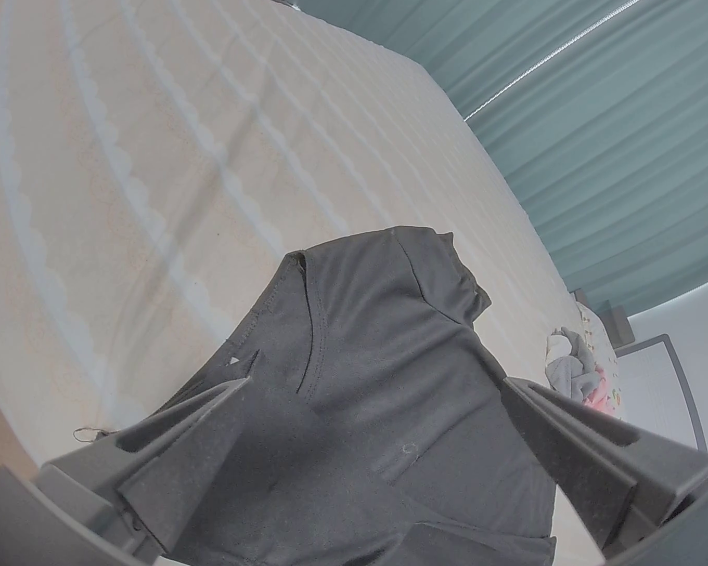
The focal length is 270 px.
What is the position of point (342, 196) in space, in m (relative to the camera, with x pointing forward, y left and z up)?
(0.292, 0.014, 0.096)

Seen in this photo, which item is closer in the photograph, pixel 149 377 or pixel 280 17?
pixel 149 377

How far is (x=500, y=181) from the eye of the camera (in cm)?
98.4

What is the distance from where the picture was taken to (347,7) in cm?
124.4

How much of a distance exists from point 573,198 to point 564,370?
120.5cm

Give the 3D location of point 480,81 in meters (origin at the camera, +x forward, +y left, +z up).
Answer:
(1.130, -0.677, 1.089)

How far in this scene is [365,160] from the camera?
34.7 centimetres

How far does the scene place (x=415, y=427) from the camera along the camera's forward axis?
23.5 centimetres

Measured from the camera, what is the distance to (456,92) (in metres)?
1.23

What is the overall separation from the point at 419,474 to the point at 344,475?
0.295 feet

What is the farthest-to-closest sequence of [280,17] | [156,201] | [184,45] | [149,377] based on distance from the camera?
[280,17]
[184,45]
[156,201]
[149,377]

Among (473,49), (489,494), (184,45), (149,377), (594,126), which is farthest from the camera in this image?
(473,49)

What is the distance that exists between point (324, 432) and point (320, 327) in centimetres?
7.8

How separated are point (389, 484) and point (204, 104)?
374 mm

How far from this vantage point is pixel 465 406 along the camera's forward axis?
0.958ft

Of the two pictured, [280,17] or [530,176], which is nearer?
[280,17]

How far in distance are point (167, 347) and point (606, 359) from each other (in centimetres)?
145.6

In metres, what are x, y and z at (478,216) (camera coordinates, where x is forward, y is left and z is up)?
(0.566, -0.284, 0.150)

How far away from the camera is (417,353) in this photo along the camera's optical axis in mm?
274

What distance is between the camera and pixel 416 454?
0.727 ft

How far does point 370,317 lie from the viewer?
0.25 m

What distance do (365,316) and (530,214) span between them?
157.5 centimetres

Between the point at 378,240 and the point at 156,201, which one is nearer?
the point at 156,201
